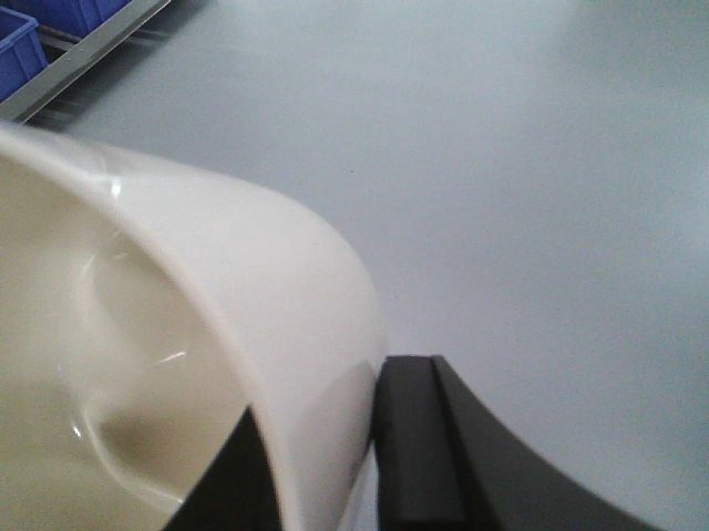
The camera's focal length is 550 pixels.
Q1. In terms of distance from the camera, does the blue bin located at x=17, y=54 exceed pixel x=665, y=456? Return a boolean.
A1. True

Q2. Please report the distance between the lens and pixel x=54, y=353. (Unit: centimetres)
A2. About 15.9 centimetres.

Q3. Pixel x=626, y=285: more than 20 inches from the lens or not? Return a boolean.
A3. True

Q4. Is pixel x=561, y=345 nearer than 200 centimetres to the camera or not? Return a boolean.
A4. True

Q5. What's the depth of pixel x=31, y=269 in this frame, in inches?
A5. About 5.9 inches.

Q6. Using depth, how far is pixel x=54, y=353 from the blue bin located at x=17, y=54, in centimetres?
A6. About 174.5 centimetres.

